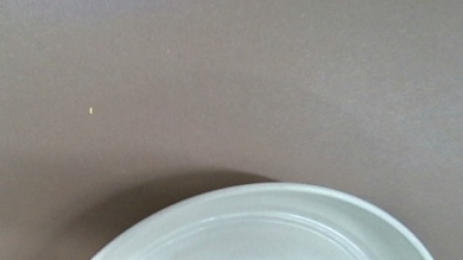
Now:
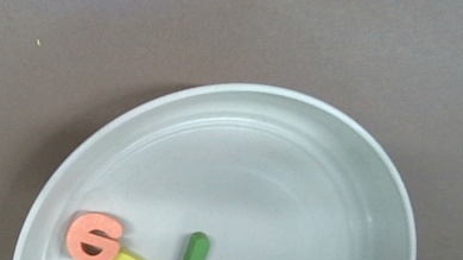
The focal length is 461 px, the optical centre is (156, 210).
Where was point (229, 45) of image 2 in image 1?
[287, 137]
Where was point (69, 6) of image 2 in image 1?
[128, 78]
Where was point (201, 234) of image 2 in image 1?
out of view
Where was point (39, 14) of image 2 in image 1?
[95, 83]
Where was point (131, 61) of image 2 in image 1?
[184, 141]
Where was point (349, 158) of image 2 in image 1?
out of view
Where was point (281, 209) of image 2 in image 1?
out of view
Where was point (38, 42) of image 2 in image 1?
[90, 110]
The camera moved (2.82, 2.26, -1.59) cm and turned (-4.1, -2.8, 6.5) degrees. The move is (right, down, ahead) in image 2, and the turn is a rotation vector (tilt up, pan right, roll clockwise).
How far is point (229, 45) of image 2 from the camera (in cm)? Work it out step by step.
Same point in image 1: (287, 137)
Lens distortion: small
With the camera's turn undone = (287, 137) rotated by (4.1, 2.8, -6.5) degrees = (303, 85)
Shift in x = 303 - 229 = 74 px
Pixels from centre = 303 - 156 = 147 px
Depth = (focal length * move right - pixels from centre * move ahead) / shift = (461 * 2.82 - 147 * (-1.59)) / 74 = (1300.02 - (-233.73)) / 74 = 1533.75 / 74 = 20.7 cm
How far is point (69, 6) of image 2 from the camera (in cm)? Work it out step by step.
Same point in image 1: (128, 78)
Lens distortion: small
With the camera's turn undone = (128, 78) rotated by (4.1, 2.8, -6.5) degrees = (133, 45)
Shift in x = 133 - 69 = 64 px
Pixels from centre = 133 - 156 = -23 px
Depth = (focal length * move right - pixels from centre * move ahead) / shift = (461 * 2.82 - (-23) * (-1.59)) / 64 = (1300.02 - 36.57) / 64 = 1263.45 / 64 = 19.7 cm
